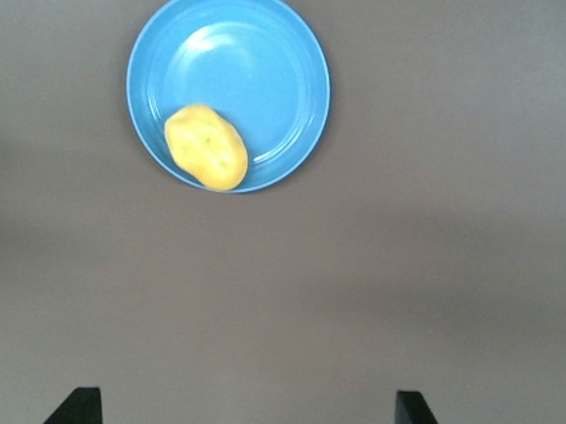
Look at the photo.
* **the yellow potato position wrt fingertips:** left 6.1cm, then up 9.3cm, then forward 32.3cm
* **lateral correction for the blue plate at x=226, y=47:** left
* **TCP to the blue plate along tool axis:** 35.5cm
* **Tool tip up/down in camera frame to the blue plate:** up
